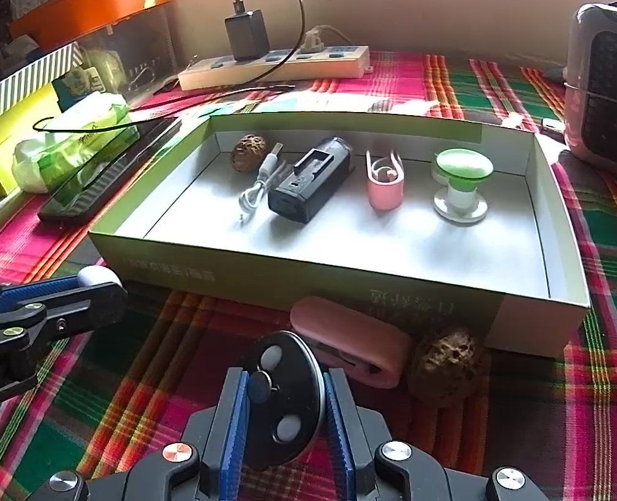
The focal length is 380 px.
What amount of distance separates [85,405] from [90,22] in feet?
1.725

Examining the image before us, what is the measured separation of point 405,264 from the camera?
0.187 metres

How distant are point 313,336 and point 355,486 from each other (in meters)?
0.073

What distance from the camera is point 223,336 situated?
0.169 metres

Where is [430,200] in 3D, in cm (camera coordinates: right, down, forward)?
(7.5, -3.1, 22.3)

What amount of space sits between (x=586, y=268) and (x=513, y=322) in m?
0.089

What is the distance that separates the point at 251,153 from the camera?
25.3 cm

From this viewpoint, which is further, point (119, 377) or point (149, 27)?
point (149, 27)

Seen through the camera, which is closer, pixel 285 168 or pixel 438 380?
pixel 438 380

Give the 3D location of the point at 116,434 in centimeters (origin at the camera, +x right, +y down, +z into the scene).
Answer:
(-8.4, 7.9, 13.6)

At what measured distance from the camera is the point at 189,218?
23.9cm

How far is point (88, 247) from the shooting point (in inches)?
9.47

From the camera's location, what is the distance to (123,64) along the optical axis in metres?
0.502

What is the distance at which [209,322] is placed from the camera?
17.7cm

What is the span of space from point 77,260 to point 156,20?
20.21 inches

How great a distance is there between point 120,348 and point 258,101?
0.309 metres

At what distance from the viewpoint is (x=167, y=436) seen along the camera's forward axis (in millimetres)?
135

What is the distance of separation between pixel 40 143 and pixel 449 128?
1.223ft

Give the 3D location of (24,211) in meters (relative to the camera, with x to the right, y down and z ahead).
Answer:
(-0.292, -0.048, 0.312)

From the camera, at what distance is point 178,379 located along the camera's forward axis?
0.508 feet

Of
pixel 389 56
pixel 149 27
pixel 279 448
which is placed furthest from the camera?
pixel 149 27

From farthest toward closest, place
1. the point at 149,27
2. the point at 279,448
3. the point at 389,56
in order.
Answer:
1. the point at 149,27
2. the point at 389,56
3. the point at 279,448

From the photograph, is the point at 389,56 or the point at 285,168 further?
the point at 389,56
